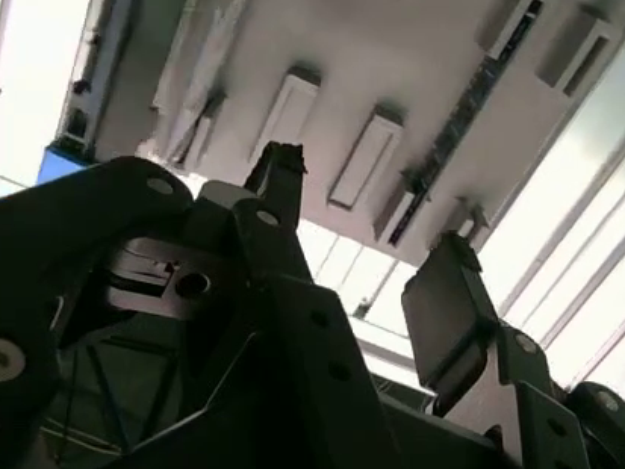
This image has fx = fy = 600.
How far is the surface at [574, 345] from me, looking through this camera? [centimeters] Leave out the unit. 38.7
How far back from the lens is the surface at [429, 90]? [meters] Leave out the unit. 0.305
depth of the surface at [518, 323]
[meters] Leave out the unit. 0.380
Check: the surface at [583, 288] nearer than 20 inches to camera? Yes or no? Yes.
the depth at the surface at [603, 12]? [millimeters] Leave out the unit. 287
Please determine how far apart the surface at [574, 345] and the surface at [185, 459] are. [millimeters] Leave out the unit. 373
